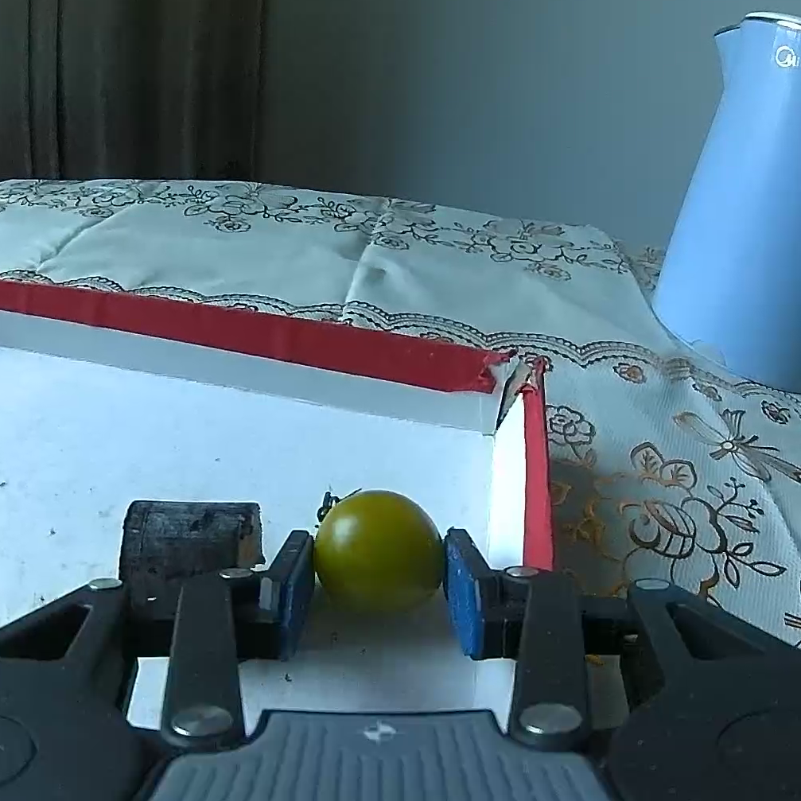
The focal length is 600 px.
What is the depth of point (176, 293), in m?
0.327
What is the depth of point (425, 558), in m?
0.131
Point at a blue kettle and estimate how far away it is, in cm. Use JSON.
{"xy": [795, 208], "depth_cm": 27.5}
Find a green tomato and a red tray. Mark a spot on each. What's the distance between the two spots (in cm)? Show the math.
Green tomato: at (379, 549), depth: about 12.9 cm
Red tray: at (223, 332), depth: about 23.6 cm
Difference across the image: about 8.7 cm
Depth difference = 23.6 - 12.9 = 10.7 cm
Distance = sqrt(difference across the image^2 + depth difference^2) = sqrt(8.7^2 + 10.7^2) = 13.8 cm
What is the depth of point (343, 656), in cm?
15.1
